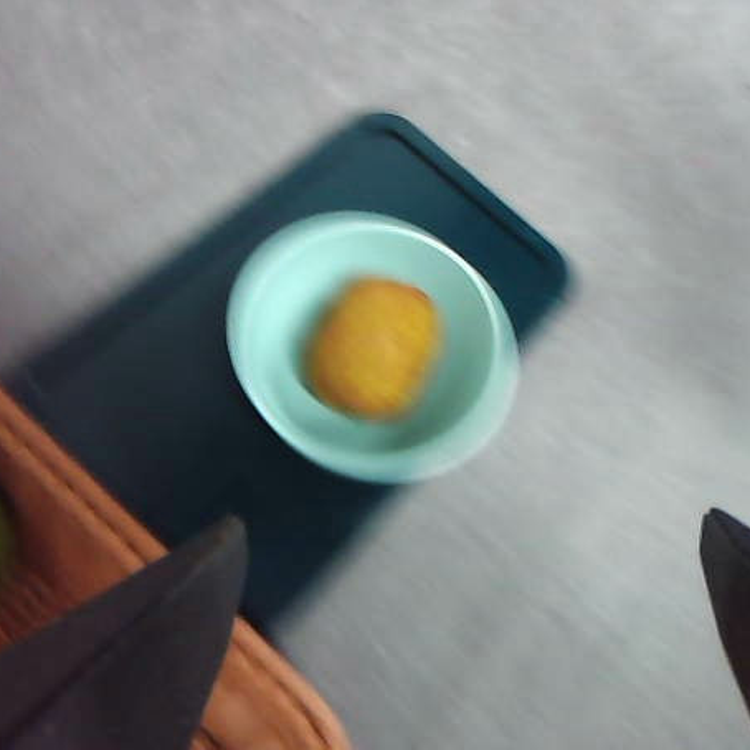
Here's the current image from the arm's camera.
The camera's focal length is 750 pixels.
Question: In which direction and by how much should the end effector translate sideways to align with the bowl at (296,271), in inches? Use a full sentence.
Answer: Relative to the jaws, the side-to-side position of the bowl at (296,271) is 3.5 in left.

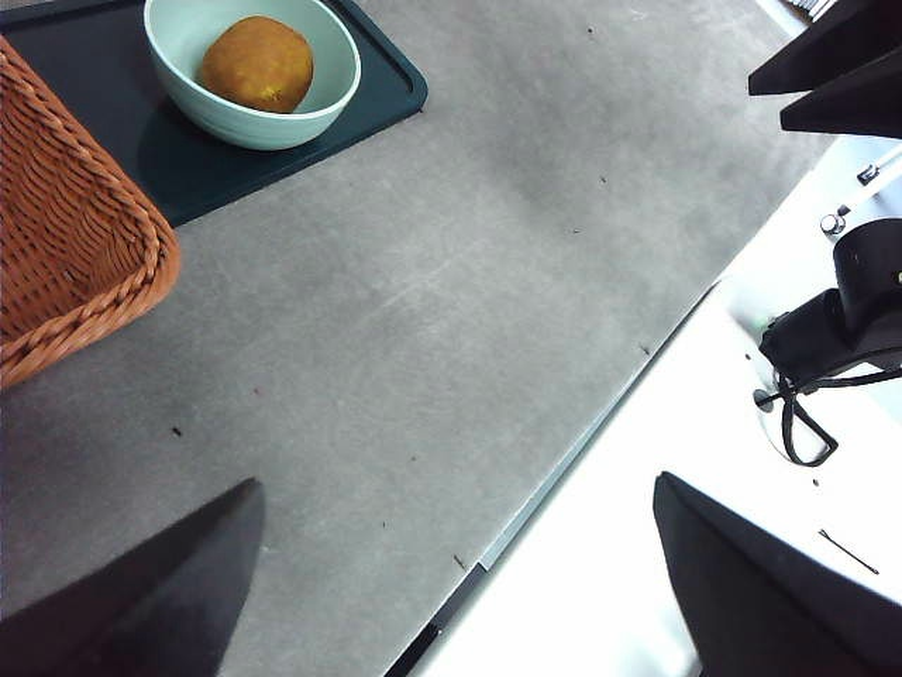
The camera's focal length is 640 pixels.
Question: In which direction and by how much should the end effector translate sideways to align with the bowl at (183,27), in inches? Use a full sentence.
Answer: Relative to the jaws, the side-to-side position of the bowl at (183,27) is 6.6 in left.

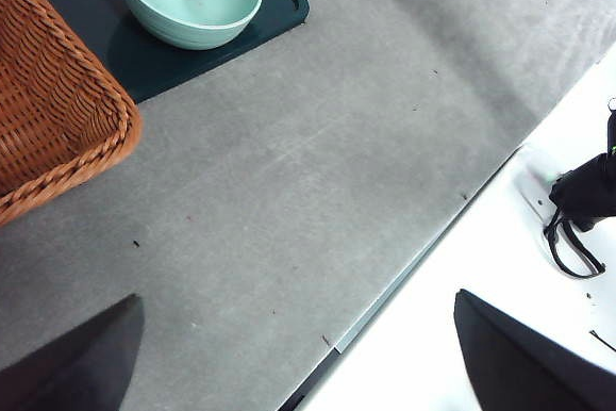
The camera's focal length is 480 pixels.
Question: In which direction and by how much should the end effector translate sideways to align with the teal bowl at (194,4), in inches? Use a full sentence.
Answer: Relative to the jaws, the side-to-side position of the teal bowl at (194,4) is 4.0 in left.

